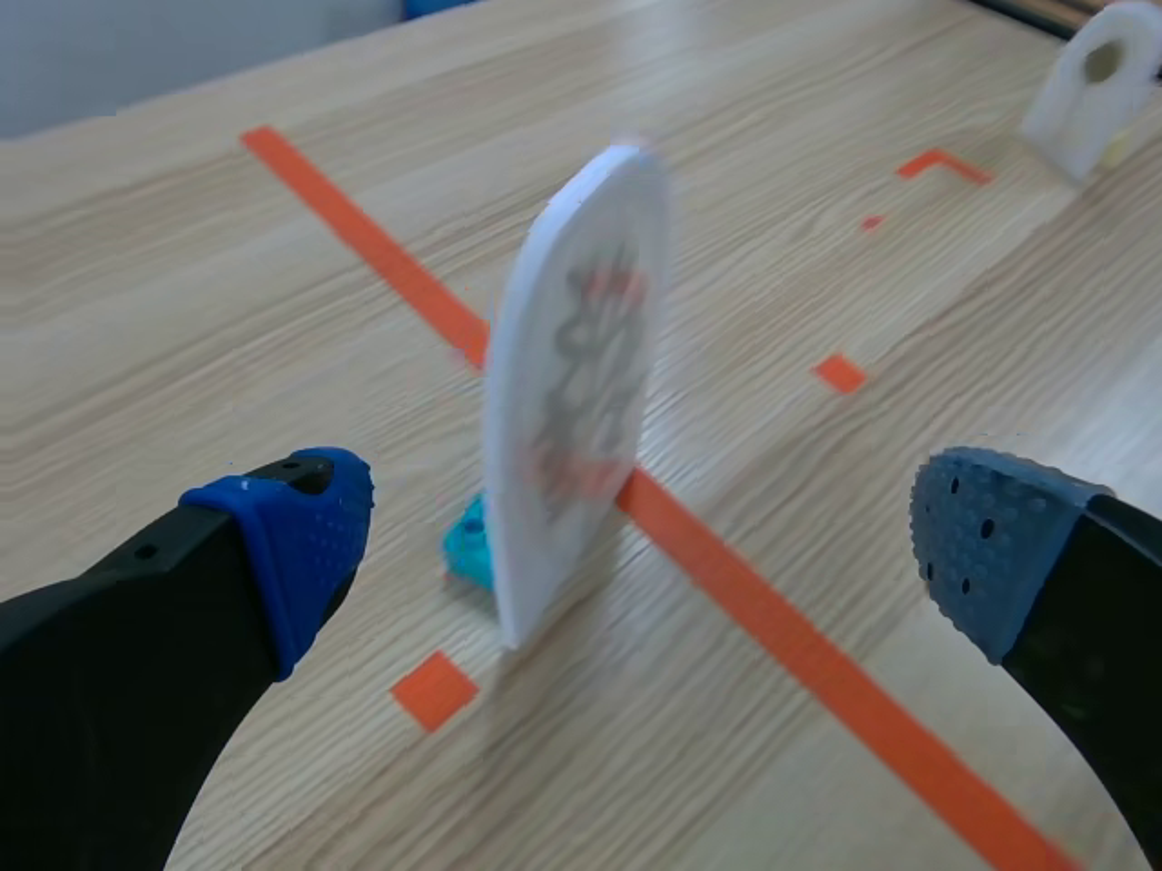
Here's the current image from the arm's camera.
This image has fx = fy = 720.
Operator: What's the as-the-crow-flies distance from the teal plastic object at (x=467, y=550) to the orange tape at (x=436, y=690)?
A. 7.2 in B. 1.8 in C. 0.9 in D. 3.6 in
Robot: B
